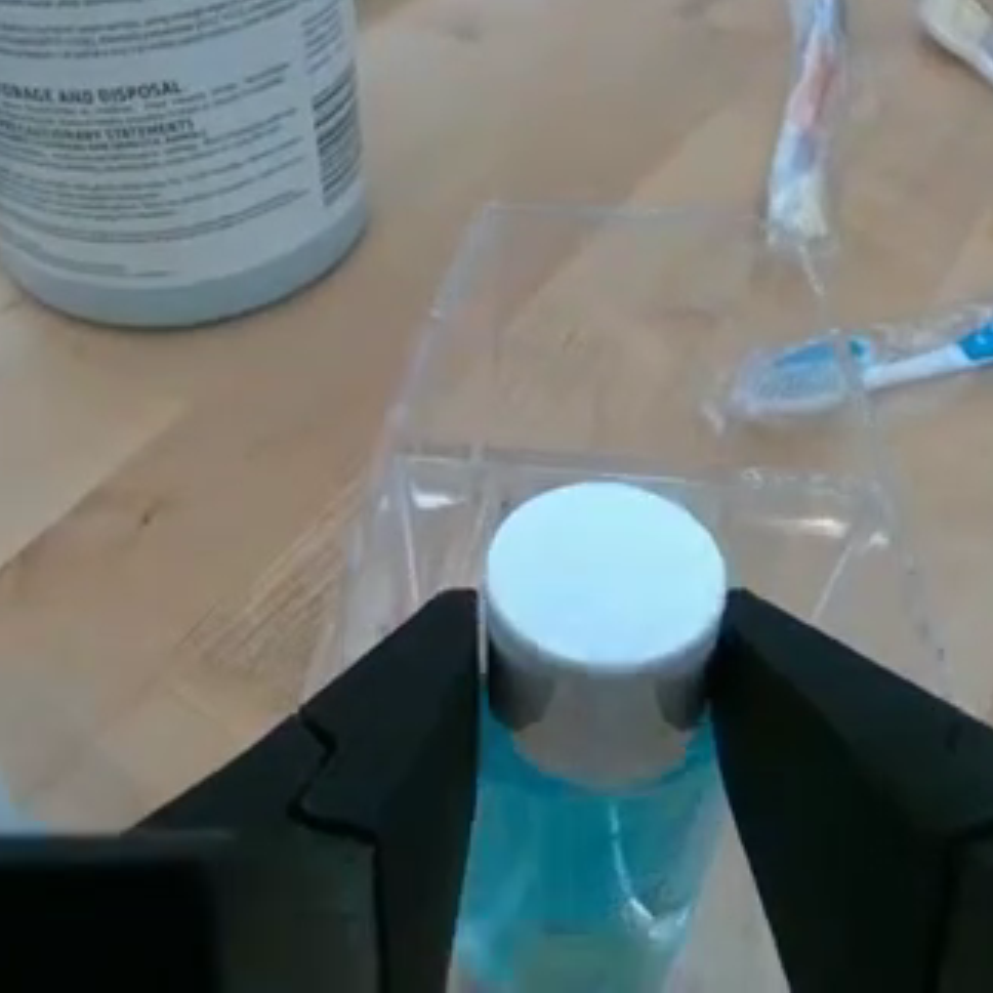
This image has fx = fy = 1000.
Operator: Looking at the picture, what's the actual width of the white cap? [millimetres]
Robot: 21 mm
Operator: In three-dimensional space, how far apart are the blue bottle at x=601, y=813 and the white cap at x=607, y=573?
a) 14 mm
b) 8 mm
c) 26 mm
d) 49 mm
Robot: c)
